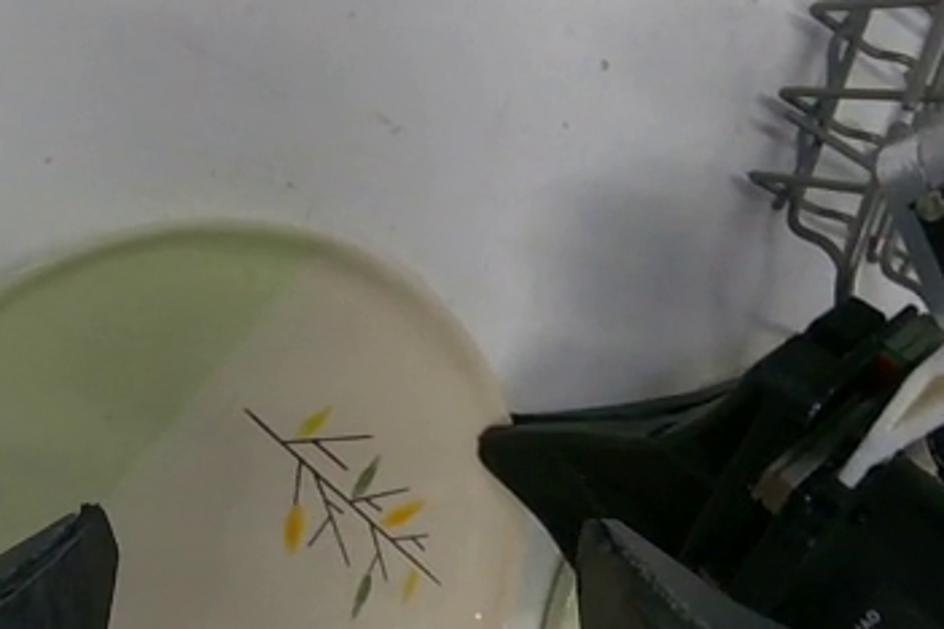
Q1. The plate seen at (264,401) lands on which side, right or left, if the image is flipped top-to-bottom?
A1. left

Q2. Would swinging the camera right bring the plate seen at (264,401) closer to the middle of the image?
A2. no

